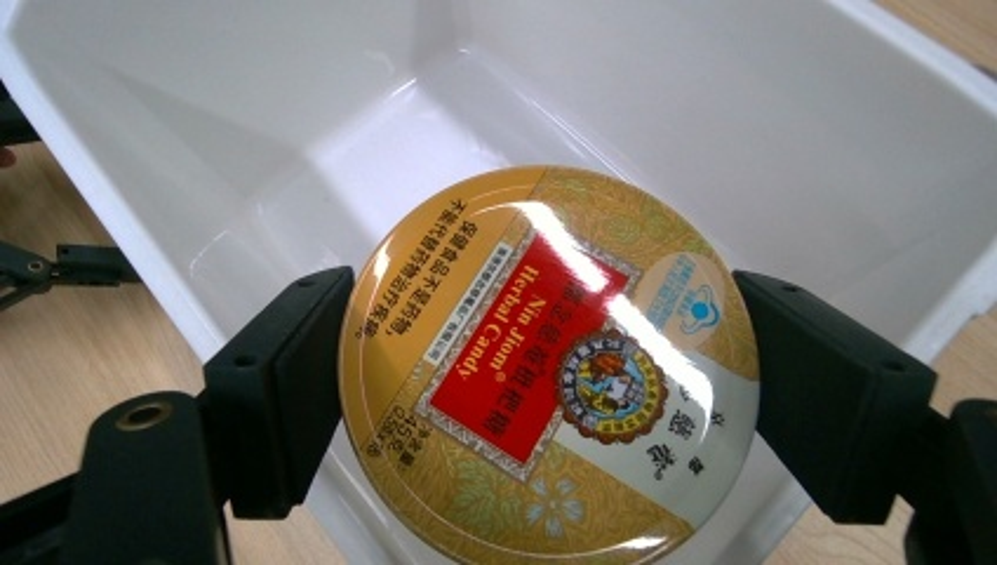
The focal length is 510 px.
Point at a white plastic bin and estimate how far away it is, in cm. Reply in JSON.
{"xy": [255, 125], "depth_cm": 23.2}
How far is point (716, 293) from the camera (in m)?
0.083
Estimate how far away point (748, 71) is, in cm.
16.9
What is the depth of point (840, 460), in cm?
7.0
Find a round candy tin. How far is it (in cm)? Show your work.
Pixel: (549, 359)
Edges: (342, 364), (755, 364)
Apparent span = 755 - 342 = 413 px
Real span ≈ 6.6 cm
Depth = focal length · real span / apparent span = 510 · 6.6 / 413 = 8.2 cm
